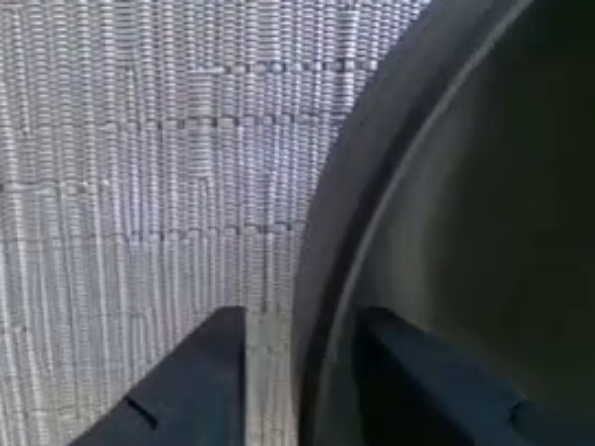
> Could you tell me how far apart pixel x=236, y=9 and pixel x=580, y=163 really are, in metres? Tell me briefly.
Just about 0.070 meters.
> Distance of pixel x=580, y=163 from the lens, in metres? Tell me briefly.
Maybe 0.131 meters.
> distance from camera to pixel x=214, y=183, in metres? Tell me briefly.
About 0.151 meters from the camera.
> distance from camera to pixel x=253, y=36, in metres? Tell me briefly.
Pixel x=253, y=36 sits about 0.142 meters away.
